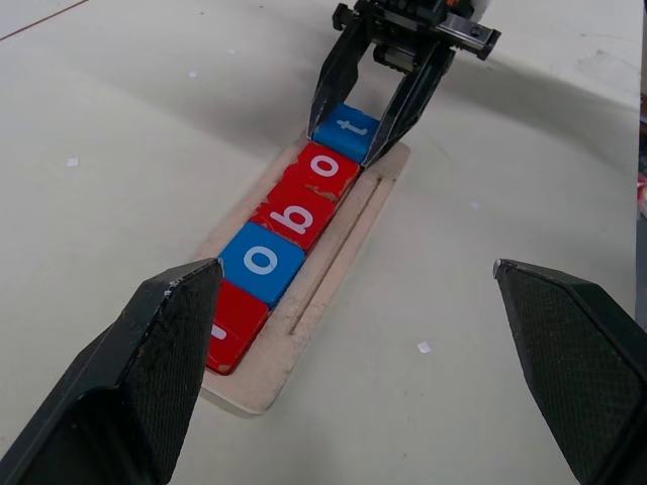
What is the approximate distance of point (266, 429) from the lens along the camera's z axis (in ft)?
0.475

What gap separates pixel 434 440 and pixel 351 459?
3.3cm

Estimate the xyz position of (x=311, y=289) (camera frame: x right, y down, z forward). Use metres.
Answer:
(-0.005, 0.020, 0.176)

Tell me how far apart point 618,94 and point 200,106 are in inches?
13.02

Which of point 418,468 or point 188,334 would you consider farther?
point 418,468

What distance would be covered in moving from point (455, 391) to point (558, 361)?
9.7 cm

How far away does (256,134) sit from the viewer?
231 millimetres

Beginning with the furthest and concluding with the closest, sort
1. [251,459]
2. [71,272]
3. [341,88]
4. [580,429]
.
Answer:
[341,88] → [71,272] → [251,459] → [580,429]

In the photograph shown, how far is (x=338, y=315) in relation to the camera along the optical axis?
6.89 inches

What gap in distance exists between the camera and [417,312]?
18.2 cm

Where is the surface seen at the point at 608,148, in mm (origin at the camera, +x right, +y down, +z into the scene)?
(197, -67, 274)

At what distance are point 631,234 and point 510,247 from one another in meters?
0.085

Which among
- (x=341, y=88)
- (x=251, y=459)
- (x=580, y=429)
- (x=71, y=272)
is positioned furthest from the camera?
(x=341, y=88)

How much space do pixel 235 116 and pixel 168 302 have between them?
0.620 ft

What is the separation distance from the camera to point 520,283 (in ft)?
0.293

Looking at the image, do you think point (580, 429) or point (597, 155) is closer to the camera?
point (580, 429)

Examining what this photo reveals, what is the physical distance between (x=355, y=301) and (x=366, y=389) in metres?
0.039

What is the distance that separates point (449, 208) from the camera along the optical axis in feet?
0.715

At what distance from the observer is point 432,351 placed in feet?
0.564

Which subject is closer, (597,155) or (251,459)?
(251,459)

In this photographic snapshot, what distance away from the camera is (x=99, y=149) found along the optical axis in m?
0.206

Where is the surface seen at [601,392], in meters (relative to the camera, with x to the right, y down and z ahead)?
(0.044, 0.024, 0.063)

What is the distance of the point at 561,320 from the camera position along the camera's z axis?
7.3cm
